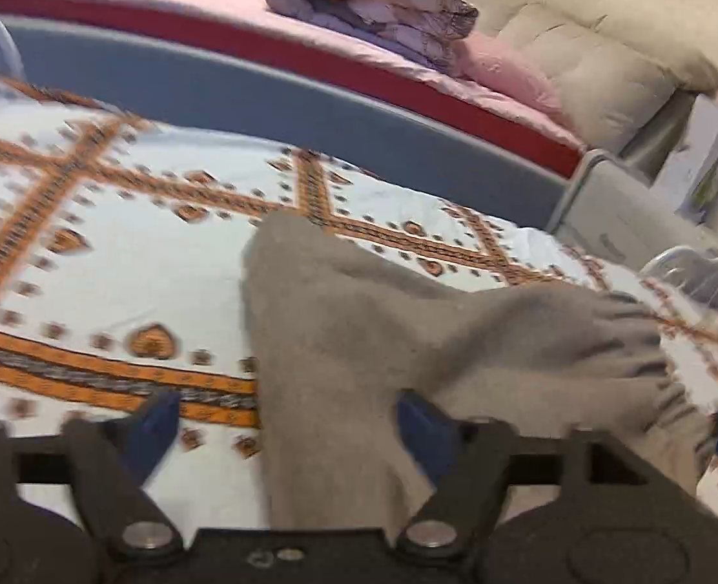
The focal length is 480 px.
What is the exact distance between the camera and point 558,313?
0.859 feet

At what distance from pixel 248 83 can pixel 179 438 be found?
859mm

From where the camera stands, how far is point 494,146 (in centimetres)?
111.8

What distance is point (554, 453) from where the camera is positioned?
0.295ft

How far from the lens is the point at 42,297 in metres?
0.20

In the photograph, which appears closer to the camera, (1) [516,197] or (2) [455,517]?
(2) [455,517]

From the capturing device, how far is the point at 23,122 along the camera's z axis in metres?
0.32

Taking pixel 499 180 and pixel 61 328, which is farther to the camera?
pixel 499 180

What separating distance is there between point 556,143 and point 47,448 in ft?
4.29

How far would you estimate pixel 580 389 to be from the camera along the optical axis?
230 millimetres

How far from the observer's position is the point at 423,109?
104.1 cm

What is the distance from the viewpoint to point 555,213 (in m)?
1.23

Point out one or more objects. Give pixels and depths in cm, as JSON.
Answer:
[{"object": "patterned bedsheet", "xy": [45, 264], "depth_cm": 21.6}]

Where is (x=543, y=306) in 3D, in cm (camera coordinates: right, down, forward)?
(10.6, 0.8, 26.1)

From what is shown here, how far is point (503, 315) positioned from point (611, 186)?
1.04 m

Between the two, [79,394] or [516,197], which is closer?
[79,394]

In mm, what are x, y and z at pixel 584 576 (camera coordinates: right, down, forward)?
(31, 37, 50)

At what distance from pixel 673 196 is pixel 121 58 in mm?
1399
